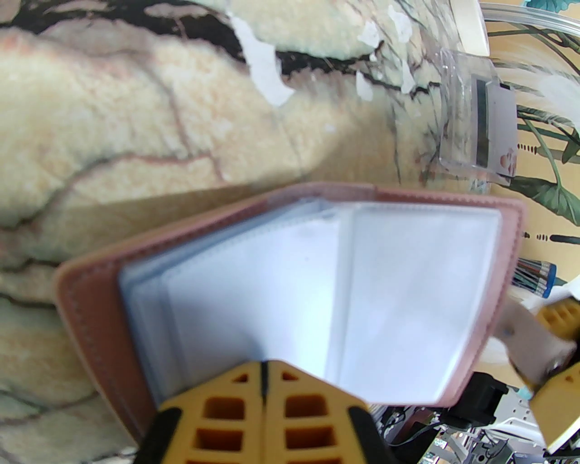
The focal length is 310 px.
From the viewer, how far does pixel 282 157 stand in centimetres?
9.0

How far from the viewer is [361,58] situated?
0.109 metres

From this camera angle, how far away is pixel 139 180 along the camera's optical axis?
0.062m

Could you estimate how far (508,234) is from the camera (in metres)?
0.075

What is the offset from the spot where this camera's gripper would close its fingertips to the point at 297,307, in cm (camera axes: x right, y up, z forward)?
(1.6, 1.9, 0.1)

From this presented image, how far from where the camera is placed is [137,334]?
0.058 metres

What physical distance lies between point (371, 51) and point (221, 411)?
0.149m

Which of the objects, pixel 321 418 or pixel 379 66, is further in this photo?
pixel 379 66

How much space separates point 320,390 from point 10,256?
79 mm

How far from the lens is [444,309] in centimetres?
8.9

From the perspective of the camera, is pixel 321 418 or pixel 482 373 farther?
pixel 482 373

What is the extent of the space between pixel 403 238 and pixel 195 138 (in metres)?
0.068

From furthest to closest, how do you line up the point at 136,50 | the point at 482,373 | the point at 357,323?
the point at 482,373
the point at 357,323
the point at 136,50

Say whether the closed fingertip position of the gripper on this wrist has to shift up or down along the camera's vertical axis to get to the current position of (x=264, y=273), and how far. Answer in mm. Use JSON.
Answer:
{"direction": "up", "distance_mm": 33}

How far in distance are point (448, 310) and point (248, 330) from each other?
0.071 metres

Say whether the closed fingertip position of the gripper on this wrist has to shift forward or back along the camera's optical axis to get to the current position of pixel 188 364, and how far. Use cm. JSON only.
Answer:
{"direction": "back", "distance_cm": 2.3}

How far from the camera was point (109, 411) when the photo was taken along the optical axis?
0.211ft

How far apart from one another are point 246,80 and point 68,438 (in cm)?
11.6

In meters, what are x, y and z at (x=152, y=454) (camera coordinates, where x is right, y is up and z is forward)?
(-0.022, -0.046, 0.043)

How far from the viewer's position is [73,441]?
5.6cm

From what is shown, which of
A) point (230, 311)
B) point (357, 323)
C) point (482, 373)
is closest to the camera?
point (230, 311)

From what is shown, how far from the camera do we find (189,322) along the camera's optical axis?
66 mm

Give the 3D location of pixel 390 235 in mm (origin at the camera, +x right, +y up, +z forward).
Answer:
(40, -4, 89)

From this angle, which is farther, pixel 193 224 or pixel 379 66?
pixel 379 66

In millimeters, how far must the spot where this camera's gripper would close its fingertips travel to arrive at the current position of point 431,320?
67

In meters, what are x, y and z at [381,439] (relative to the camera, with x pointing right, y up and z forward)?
(0.025, -0.044, 0.046)

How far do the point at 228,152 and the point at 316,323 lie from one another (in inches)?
2.52
